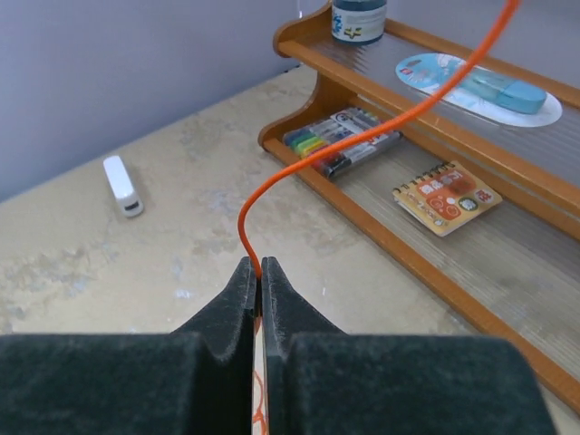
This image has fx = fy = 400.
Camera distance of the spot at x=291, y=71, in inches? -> Somewhere near 30.6 inches.
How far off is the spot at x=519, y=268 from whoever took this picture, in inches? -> 17.5 inches.
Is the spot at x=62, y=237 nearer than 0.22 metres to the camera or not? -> No.
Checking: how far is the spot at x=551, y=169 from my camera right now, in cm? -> It's 32.8 centimetres away.
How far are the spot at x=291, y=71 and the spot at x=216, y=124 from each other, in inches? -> ~8.3 inches
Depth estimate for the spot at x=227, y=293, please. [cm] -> It's about 10.4 centimetres away.
